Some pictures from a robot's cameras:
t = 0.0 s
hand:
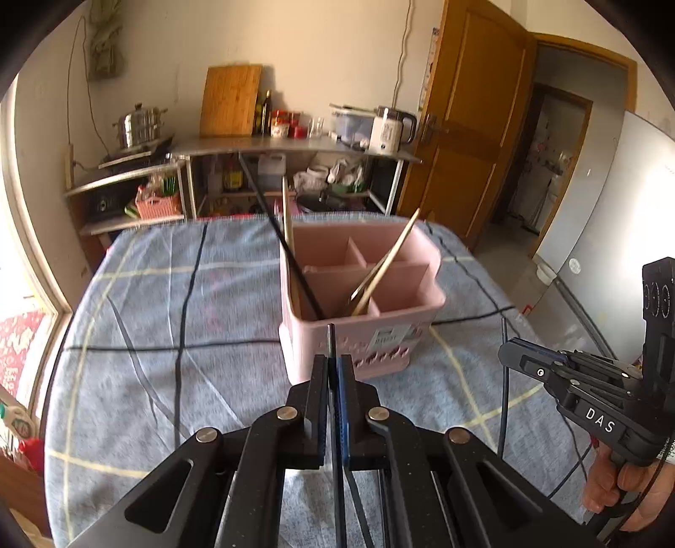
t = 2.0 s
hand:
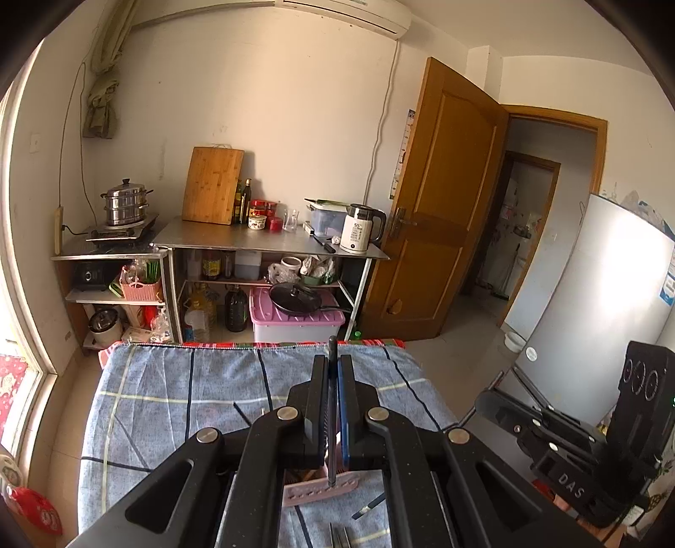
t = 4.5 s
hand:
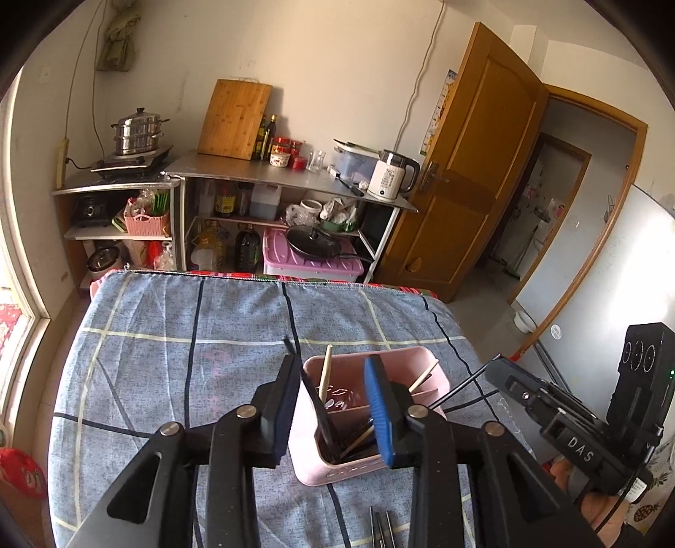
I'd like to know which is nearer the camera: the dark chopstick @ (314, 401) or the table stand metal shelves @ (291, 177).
dark chopstick
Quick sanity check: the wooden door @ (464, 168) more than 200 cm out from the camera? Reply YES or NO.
NO.
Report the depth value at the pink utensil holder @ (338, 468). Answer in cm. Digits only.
18.4
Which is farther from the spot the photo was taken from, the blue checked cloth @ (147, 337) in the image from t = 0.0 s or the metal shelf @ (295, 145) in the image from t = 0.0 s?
metal shelf
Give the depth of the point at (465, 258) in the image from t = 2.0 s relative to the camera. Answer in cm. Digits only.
175.4
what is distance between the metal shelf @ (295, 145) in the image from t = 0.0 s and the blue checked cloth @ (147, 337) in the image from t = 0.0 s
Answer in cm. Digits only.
109.4
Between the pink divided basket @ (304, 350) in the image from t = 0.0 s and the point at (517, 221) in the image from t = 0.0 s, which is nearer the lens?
pink divided basket @ (304, 350) in the image from t = 0.0 s
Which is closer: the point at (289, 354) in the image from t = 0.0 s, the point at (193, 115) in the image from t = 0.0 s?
point at (289, 354) in the image from t = 0.0 s
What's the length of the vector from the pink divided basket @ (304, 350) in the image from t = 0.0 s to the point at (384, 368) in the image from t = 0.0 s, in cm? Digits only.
11.6
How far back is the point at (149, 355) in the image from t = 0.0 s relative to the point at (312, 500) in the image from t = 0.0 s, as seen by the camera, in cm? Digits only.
7.1
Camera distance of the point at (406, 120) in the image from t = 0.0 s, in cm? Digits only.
101.8
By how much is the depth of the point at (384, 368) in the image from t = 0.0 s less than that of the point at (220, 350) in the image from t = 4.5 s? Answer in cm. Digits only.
6.4
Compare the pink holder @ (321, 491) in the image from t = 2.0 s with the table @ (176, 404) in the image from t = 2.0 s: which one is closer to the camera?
pink holder
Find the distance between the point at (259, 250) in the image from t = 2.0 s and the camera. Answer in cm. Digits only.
116.0
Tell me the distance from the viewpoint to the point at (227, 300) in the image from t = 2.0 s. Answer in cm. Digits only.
160.3
